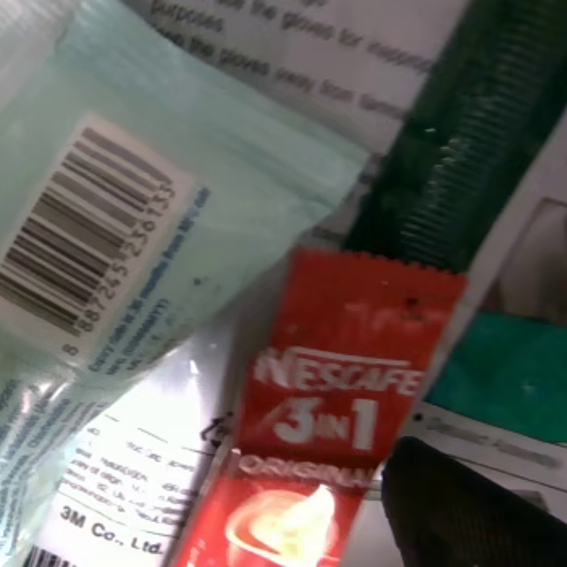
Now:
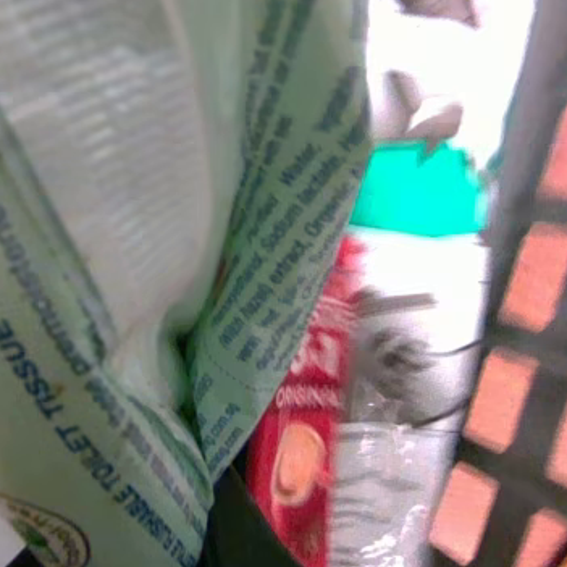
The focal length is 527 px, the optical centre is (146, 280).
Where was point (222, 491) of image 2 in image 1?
on the gripper
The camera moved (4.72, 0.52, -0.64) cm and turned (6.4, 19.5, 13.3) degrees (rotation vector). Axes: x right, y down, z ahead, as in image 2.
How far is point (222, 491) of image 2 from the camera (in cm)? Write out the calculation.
Same point in image 1: it moves with the camera, so can't triangulate
Depth by eye ~ 7.2 cm
